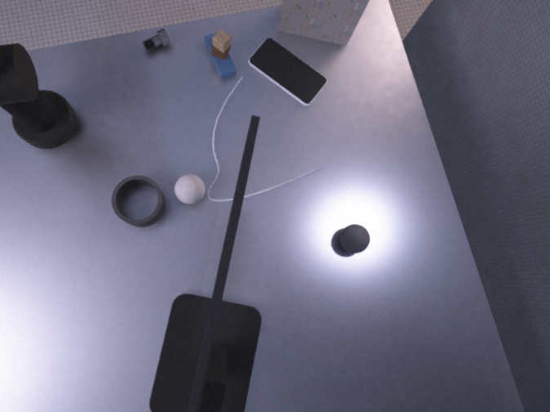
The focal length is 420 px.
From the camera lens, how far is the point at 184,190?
0.767m

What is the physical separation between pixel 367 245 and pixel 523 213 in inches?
16.40

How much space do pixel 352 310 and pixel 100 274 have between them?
484 mm

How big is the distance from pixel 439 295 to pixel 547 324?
32.6cm

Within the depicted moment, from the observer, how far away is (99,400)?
73.9 centimetres

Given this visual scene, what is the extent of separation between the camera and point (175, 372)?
75.3 centimetres

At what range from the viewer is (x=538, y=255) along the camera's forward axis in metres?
0.944

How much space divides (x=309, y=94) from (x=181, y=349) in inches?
22.15

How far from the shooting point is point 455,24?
1026 millimetres

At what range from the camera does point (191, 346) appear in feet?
2.505

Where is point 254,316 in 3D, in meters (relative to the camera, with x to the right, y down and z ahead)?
(-0.038, 0.207, 0.785)

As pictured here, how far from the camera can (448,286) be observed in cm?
84.8

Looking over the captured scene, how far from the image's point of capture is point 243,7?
1781 millimetres

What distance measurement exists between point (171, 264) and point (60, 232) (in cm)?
21.6

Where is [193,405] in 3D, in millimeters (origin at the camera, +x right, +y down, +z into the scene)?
(-67, 164, 344)

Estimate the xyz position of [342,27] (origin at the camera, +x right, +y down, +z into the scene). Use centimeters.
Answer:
(13.6, -36.2, 85.6)

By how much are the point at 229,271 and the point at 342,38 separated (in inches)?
21.21

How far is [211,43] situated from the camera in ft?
2.834
